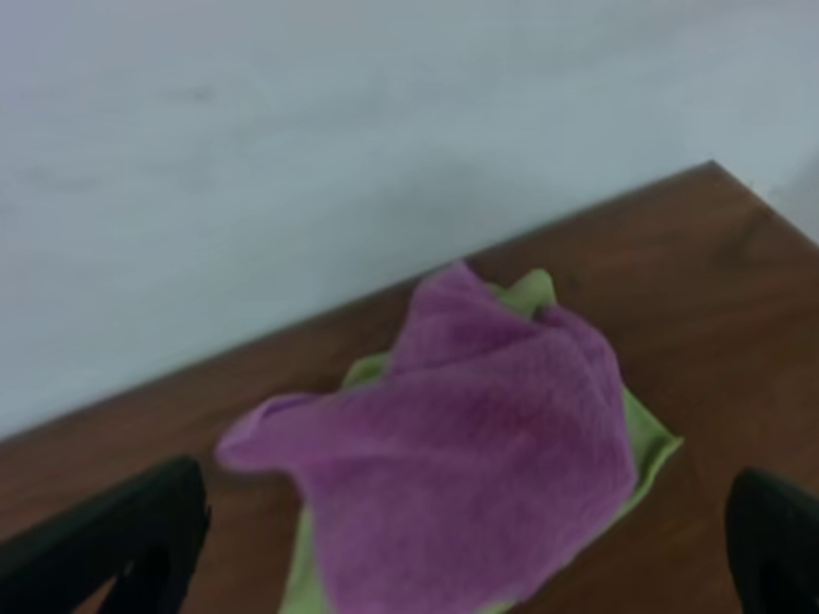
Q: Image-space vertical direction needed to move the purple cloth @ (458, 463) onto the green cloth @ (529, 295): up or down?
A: up
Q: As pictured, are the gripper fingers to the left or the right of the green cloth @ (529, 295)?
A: left
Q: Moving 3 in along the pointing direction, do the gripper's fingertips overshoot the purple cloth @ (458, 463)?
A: nope
